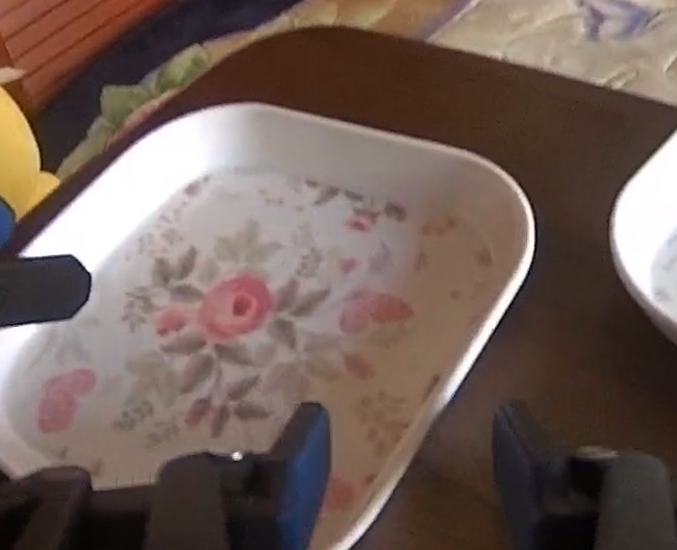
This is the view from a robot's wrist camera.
camera to the dark table @ (566, 390) distance pls
a: 0.062 meters
b: 0.315 meters
c: 0.183 meters
d: 0.106 meters
-> c
Which one is more distant from the lens: pixel (142, 173) or pixel (443, 484)?
a: pixel (443, 484)
b: pixel (142, 173)
-> b
Looking at this photo, what's the depth of pixel (507, 128)?
a: 0.123 meters
b: 0.259 meters
-> b
